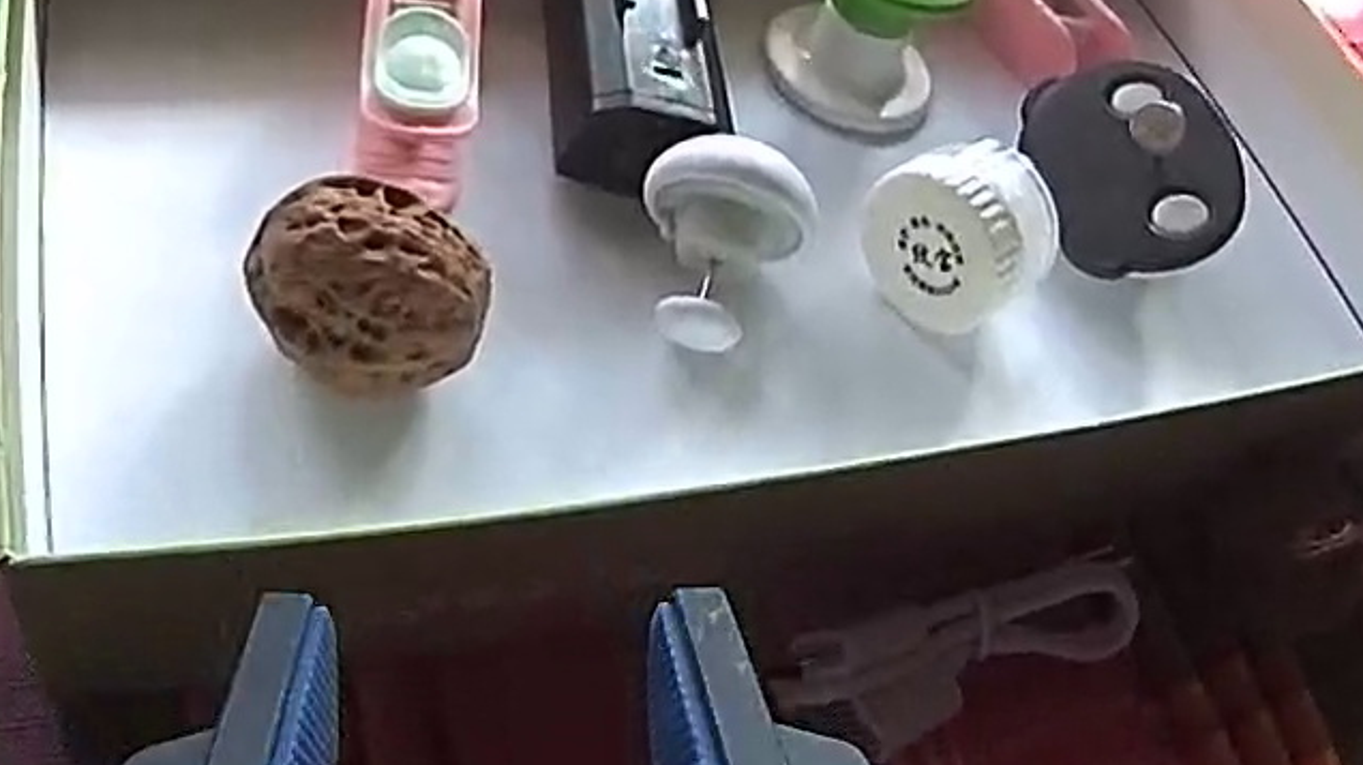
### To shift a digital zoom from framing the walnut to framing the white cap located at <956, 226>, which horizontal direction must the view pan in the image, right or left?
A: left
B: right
B: right

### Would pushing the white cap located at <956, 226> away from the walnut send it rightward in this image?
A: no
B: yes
B: yes

